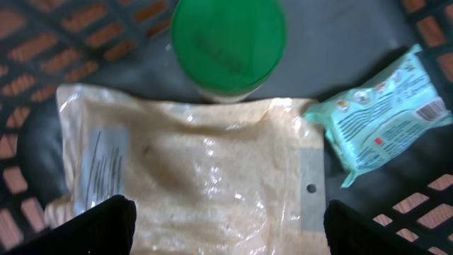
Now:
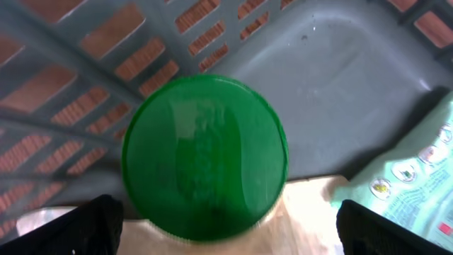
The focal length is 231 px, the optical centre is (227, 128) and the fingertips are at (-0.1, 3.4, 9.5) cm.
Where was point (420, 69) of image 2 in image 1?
[393, 30]
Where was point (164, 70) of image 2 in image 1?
out of view
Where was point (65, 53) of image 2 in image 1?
out of view
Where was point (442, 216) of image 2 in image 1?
[379, 133]
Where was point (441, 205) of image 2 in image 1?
[380, 126]
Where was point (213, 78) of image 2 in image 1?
out of view
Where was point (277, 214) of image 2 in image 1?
[264, 118]
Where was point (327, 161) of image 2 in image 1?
[308, 90]
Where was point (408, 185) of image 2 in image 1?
[362, 105]
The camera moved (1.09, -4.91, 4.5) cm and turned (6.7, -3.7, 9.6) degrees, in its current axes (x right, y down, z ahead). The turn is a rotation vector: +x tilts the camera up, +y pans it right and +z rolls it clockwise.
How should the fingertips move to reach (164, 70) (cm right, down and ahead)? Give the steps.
In image 1: out of view, so can't triangulate
Depth by eye ≈ 12.8 cm
Right of the camera = (x - centre x) × depth / focal length = (164 - 227) × 12.8 / 231 = -3.5 cm
Down from the camera = (y - centre y) × depth / focal length = (70 - 128) × 12.8 / 231 = -3.2 cm
Offset = (right, down, depth) - fingertips = (-3.5, -3.2, 12.8) - (-0.1, 3.4, 9.5) = (-3.4, -6.6, 3.3) cm
Between the fingers? no
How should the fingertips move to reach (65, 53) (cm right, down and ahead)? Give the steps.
In image 1: out of view, so can't triangulate
Depth by eye ≈ 8.2 cm
Right of the camera = (x - centre x) × depth / focal length = (65 - 227) × 8.2 / 231 = -5.8 cm
Down from the camera = (y - centre y) × depth / focal length = (53 - 128) × 8.2 / 231 = -2.7 cm
Offset = (right, down, depth) - fingertips = (-5.8, -2.7, 8.2) - (-0.1, 3.4, 9.5) = (-5.7, -6.1, -1.3) cm
Between the fingers? no
